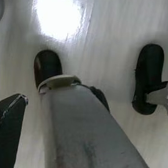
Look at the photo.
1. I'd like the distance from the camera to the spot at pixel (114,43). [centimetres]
Depth: 63.1 cm.
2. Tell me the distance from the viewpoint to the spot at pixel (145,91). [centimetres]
It's roughly 62.4 cm from the lens.
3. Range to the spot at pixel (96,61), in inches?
Close to 25.1 in.
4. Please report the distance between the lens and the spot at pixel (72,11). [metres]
Approximately 0.588 m.
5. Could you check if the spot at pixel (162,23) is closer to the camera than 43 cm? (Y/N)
N
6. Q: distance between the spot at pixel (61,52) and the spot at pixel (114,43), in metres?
Close to 0.138 m.
